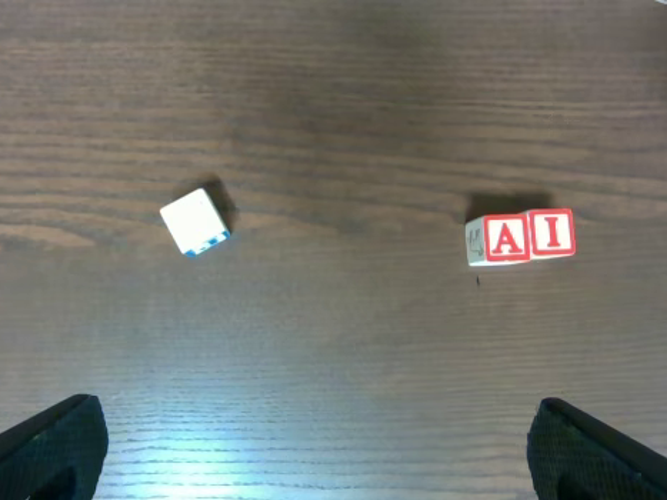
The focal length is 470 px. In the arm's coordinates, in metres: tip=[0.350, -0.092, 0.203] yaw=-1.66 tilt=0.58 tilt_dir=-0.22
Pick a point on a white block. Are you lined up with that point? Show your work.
White block: at (553, 233)
Where the gripper would land: (284, 346)
Error right in the image ~ 0.169 m
Error up in the image ~ 0.073 m
Image right, in the arm's axes = (cos(yaw), sin(yaw)) = (cos(-1.66), sin(-1.66)) = (-0.089, -0.996)
Image up, in the arm's axes = (-sin(yaw), cos(yaw)) = (0.996, -0.089)
Move = error right * image right + error up * image up = 0.169 * (-0.089, -0.996) + 0.073 * (0.996, -0.089) = (0.058, -0.175) m
Goal = tip + move = (0.350, -0.092) + (0.058, -0.175) = (0.408, -0.267) m
Distance to move = sqrt(0.058**2 + (-0.175)**2) = 0.184 m
Lined up (within 0.02 m)? 0.184 >= 0.02, so no
